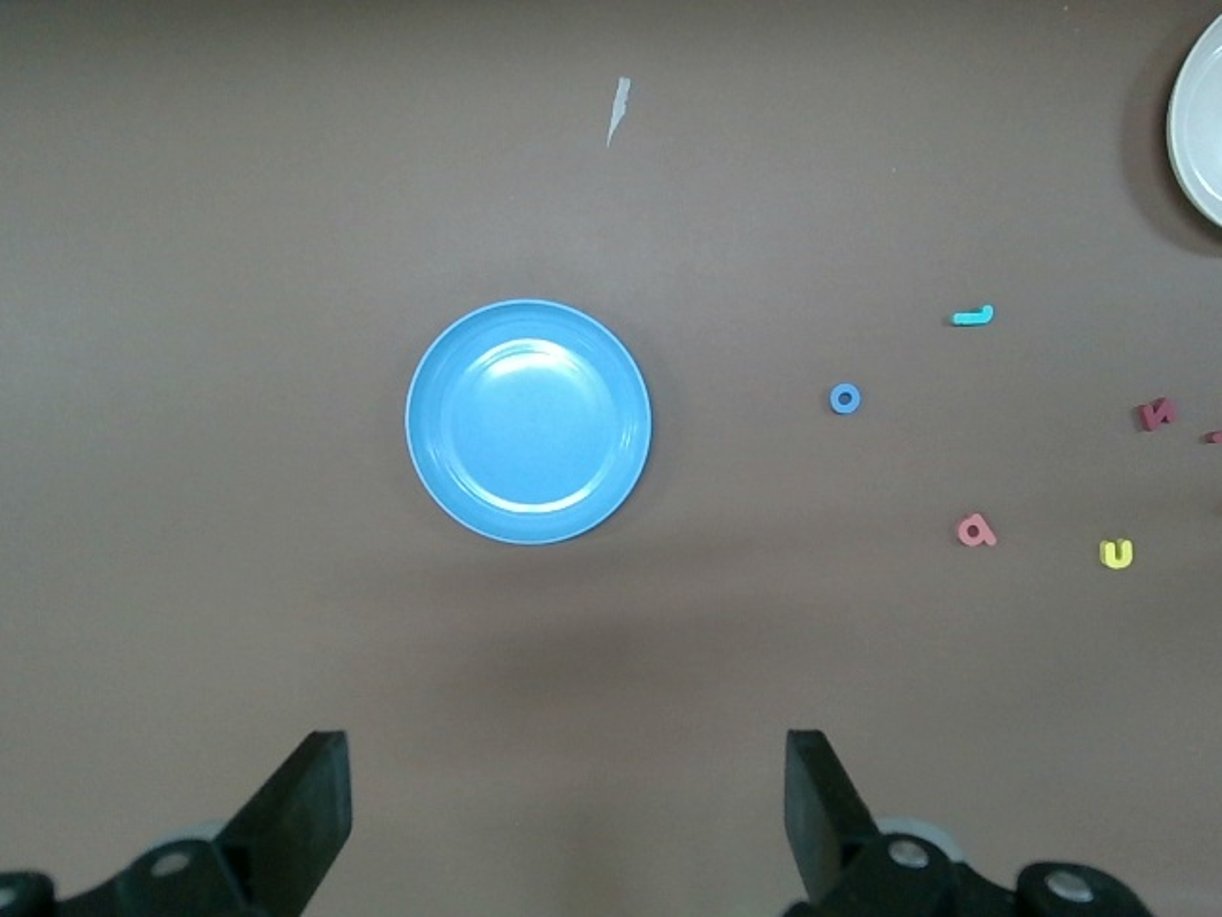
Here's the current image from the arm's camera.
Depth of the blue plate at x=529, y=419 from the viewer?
It's about 61.5 cm away.
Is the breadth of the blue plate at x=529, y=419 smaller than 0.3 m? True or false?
True.
